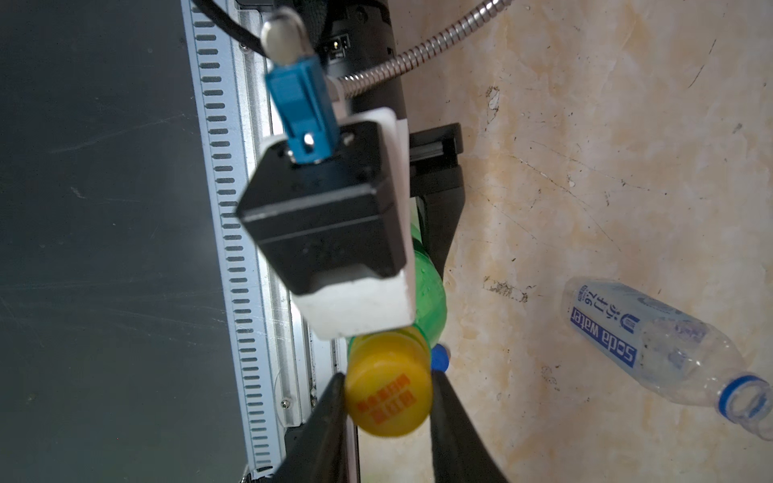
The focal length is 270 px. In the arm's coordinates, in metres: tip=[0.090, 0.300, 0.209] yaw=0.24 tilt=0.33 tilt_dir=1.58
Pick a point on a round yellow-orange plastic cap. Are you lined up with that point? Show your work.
Round yellow-orange plastic cap: pixel (387, 387)
Where the gripper would land: (390, 392)
Error right in the image ≈ -0.002 m
Error up in the image ≈ 0.011 m
Image right, in the arm's axes = (cos(yaw), sin(yaw)) = (cos(0.24), sin(0.24)) = (0.971, 0.238)
Image up, in the arm's axes = (-sin(yaw), cos(yaw)) = (-0.238, 0.971)
Move = error right · image right + error up · image up = -0.002 · (0.971, 0.238) + 0.011 · (-0.238, 0.971) = (-0.005, 0.010) m
Goal = tip + move = (0.090, 0.300) + (-0.005, 0.010) = (0.085, 0.310) m
Distance to move = √((-0.005)² + 0.010²) = 0.011 m
Lined up (within 0.02 m)? 0.011 < 0.02, so yes
